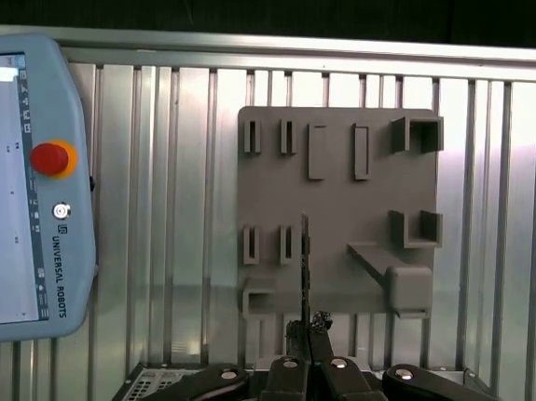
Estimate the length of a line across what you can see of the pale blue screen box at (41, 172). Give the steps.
Real size ≈ 28.9 cm
Edges: (41, 35), (41, 338)
Size in pixels = 338 − 35 = 303 px
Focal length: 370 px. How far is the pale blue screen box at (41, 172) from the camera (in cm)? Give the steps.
Distance from the camera = focal length × real size ÷ size in pixels = 370 × 28.9 ÷ 303 = 35.3 cm
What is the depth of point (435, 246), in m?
0.348
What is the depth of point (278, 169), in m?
0.382
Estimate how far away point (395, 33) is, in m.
1.196
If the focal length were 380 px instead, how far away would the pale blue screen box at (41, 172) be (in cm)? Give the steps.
Distance from the camera = focal length × real size ÷ size in pixels = 380 × 28.9 ÷ 303 = 36.2 cm
